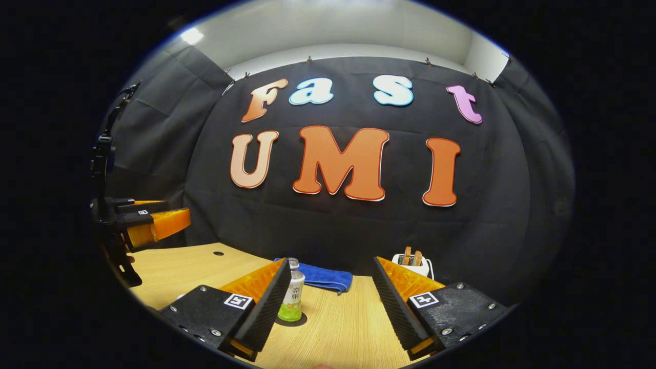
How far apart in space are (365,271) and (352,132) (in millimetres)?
661

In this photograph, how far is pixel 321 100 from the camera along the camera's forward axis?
72.4 cm

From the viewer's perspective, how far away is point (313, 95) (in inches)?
29.25

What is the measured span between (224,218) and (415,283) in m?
0.922

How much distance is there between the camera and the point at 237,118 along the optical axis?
841 millimetres

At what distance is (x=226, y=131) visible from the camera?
0.842 m

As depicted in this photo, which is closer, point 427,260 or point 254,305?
point 254,305

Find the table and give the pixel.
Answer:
(195, 266)

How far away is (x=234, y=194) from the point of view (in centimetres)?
75.0

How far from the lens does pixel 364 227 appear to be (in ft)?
1.958

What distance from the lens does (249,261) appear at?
25.13 inches

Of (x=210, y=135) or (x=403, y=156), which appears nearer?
(x=403, y=156)

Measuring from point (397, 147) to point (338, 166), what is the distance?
0.254 meters

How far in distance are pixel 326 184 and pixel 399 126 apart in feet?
1.358

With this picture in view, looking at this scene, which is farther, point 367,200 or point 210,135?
point 210,135

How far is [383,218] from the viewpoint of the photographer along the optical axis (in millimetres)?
581

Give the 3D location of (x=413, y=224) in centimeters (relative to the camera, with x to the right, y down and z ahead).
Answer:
(31.6, 15.1, 54.9)

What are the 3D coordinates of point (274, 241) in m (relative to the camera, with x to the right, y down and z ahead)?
(-0.241, 0.269, 0.677)

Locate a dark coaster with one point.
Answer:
[302, 319]
